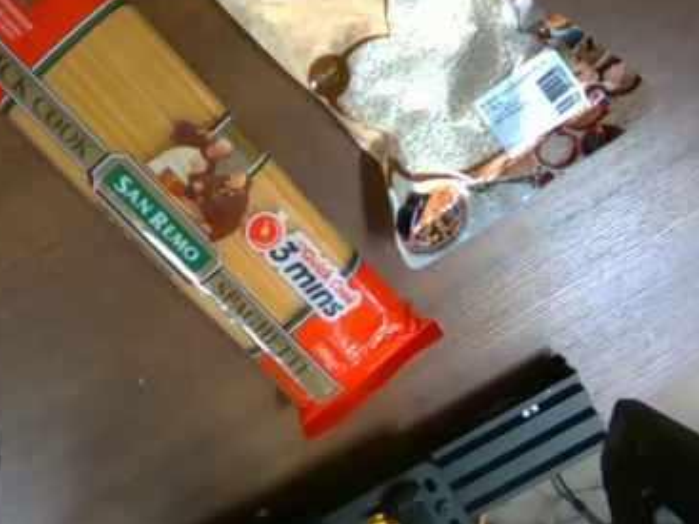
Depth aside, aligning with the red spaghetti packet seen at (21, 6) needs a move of 131 millimetres left and 36 millimetres up.
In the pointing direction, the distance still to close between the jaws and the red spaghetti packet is 224 millimetres.
